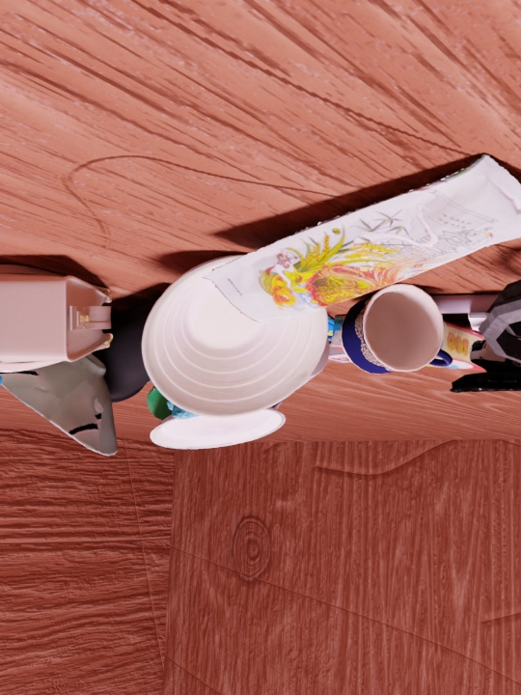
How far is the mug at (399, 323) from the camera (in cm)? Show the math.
Edge pixels: (341, 328), (444, 328)
Physical size ~ 10.5 cm
Size in the image = 444 - 341 = 103 px
Focal length ~ 890 px
Depth = focal length * physical size / size in the image = 890 * 10.5 / 103 = 90.7 cm
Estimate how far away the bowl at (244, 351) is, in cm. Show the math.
Edge pixels: (141, 336), (326, 336)
Physical size ~ 17.6 cm
Size in the image = 326 - 141 = 185 px
Depth = focal length * physical size / size in the image = 890 * 17.6 / 185 = 84.7 cm
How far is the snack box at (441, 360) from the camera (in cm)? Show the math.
Edge pixels: (328, 335), (481, 342)
Physical size ~ 17.8 cm
Size in the image = sqrt((481 - 328)**2 + (342 - 335)**2) = 153 px
Depth = focal length * physical size / size in the image = 890 * 17.8 / 153 = 103.5 cm
